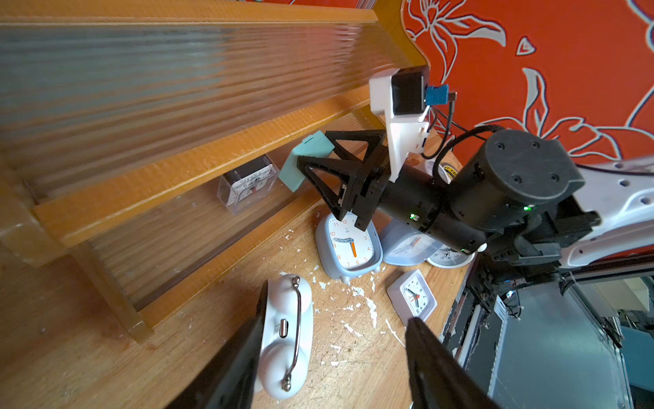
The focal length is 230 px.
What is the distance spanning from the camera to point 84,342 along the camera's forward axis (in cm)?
19.2

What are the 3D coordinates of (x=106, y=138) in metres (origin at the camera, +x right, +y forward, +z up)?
(-0.124, 0.126, 0.031)

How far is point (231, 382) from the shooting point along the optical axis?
7.0cm

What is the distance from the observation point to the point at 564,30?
1.737 ft

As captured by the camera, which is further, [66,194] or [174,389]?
[174,389]

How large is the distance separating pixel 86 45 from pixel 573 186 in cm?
34.5

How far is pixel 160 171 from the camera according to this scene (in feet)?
0.421

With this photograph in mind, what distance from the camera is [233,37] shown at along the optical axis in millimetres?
209

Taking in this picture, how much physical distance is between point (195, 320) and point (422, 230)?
0.253m

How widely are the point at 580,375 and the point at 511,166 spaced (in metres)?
0.701

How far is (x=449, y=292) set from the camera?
43.5 centimetres

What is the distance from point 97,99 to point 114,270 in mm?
163

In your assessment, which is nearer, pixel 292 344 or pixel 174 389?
pixel 292 344

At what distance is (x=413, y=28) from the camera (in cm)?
73.3

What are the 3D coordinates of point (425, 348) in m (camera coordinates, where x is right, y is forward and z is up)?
(0.031, 0.075, -0.046)

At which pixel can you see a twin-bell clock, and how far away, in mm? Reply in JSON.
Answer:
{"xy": [286, 336], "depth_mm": 189}

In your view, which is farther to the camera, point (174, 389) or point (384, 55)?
point (384, 55)

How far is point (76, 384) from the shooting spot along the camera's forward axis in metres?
0.181
